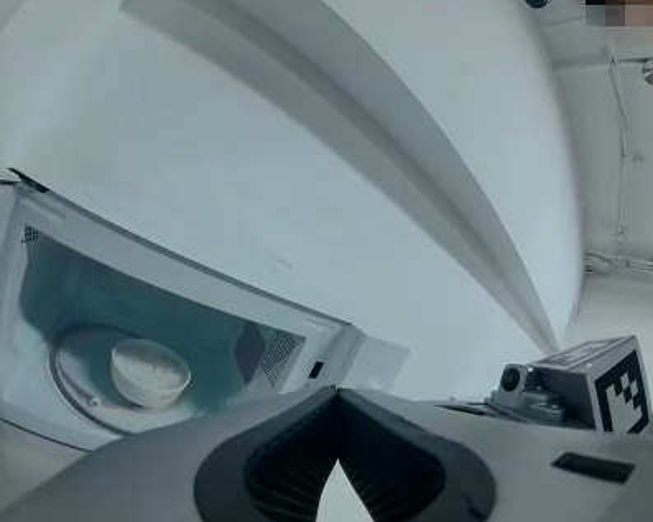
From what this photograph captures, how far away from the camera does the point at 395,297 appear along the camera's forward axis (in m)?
0.741

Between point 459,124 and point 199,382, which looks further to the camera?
point 459,124

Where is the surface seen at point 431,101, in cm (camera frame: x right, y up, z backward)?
(23.0, 35.7, -46.6)

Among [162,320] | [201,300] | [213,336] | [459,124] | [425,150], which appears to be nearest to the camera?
[201,300]

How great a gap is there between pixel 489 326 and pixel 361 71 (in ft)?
4.441

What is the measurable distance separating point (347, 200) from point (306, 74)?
0.304 metres

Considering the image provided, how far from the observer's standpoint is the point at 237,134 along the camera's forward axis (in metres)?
0.435

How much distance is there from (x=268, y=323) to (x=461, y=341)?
1.100 m

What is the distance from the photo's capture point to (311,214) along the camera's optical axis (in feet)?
1.800

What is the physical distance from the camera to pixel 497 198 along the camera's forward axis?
0.677 m

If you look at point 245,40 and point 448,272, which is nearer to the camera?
point 245,40

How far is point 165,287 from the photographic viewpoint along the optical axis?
18.0 centimetres

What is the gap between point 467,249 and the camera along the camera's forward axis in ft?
3.031

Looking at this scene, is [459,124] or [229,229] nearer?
[229,229]

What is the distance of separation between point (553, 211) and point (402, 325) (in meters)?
1.164

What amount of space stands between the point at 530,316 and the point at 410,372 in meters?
1.467

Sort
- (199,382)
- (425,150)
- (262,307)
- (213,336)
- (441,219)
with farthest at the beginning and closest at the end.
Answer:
1. (441,219)
2. (425,150)
3. (213,336)
4. (199,382)
5. (262,307)

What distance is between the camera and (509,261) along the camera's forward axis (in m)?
0.972

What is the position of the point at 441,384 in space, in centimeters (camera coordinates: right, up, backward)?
(53.7, -58.6, -102.8)

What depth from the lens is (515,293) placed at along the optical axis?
1.299m

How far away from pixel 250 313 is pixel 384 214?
0.522 metres

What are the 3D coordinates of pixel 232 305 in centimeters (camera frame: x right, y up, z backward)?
(-8.3, -3.9, -21.1)

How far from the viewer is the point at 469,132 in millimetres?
553
